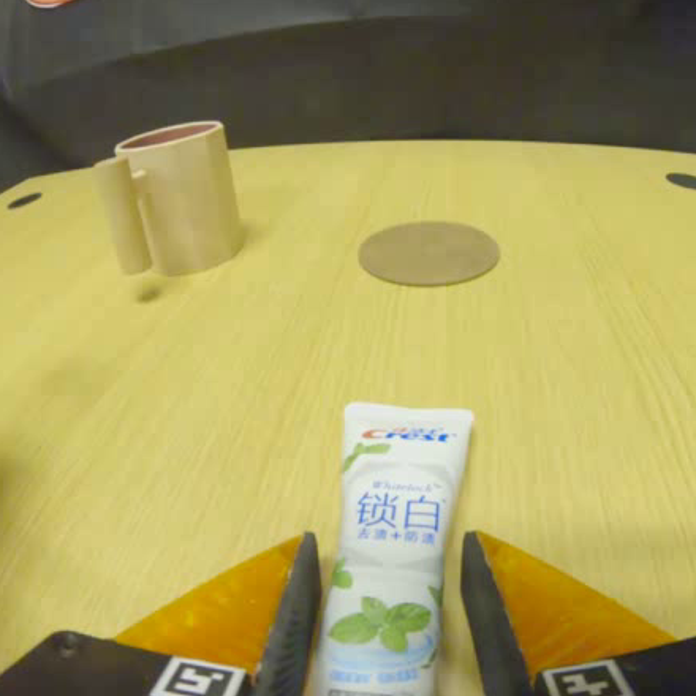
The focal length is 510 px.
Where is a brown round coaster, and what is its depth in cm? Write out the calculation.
Position in the image: (434, 253)
Edges: (359, 253), (499, 253)
Apparent size = 499 - 359 = 140 px
Actual size ≈ 9.4 cm
Distance from the camera = focal length · actual size / apparent size = 510 · 9.4 / 140 = 34.2 cm
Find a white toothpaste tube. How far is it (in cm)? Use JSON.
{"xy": [391, 657], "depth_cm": 10.3}
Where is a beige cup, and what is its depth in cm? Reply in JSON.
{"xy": [166, 177], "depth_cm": 28.8}
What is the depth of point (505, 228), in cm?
37.0
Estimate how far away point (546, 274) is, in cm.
30.9
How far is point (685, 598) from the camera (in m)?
0.127
